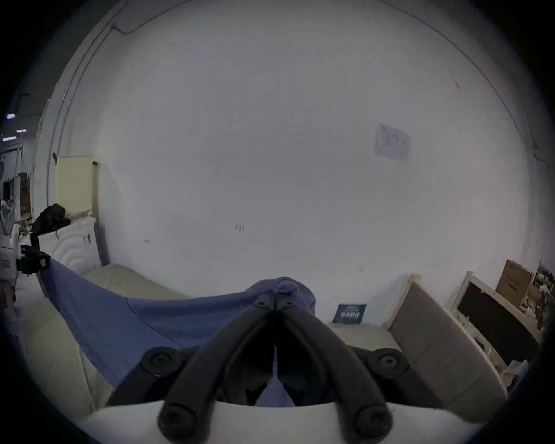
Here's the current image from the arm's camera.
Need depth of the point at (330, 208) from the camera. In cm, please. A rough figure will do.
The point at (330, 208) sits about 70 centimetres away.
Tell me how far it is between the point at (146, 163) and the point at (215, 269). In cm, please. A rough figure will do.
I'd say 74 centimetres.
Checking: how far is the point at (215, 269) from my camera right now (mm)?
Maybe 794 millimetres.
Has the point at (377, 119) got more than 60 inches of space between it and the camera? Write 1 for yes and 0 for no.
0
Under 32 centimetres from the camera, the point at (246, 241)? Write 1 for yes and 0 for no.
0
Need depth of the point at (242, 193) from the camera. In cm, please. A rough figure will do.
It's 71 centimetres away.
